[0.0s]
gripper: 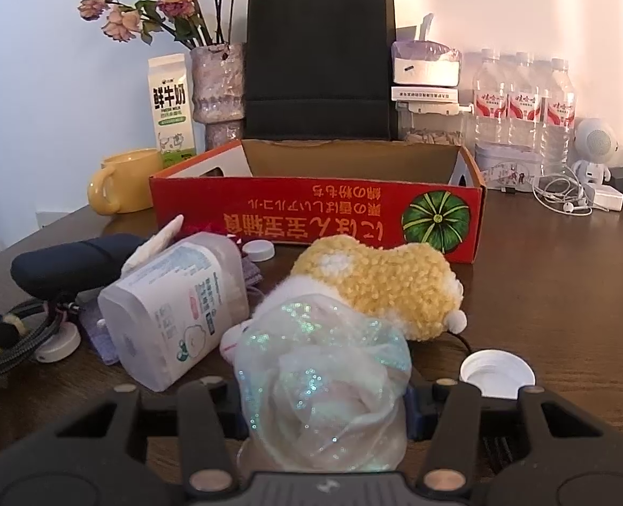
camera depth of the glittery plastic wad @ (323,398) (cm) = 10
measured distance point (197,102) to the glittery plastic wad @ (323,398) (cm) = 70
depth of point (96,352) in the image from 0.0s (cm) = 24
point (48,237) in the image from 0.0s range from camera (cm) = 47
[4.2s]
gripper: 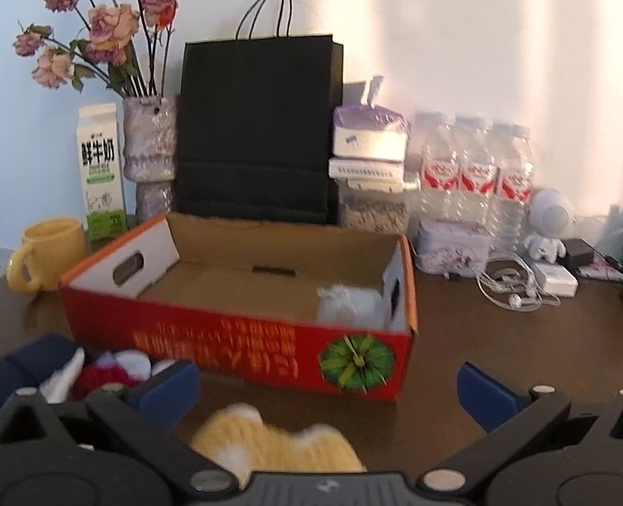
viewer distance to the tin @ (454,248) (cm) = 54
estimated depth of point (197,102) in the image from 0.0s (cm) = 69
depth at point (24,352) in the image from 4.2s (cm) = 28
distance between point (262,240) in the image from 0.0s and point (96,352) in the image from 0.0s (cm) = 19
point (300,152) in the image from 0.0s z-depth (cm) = 57
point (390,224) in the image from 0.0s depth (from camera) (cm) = 34
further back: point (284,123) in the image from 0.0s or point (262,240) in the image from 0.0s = point (284,123) in the image from 0.0s
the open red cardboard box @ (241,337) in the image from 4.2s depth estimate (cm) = 31
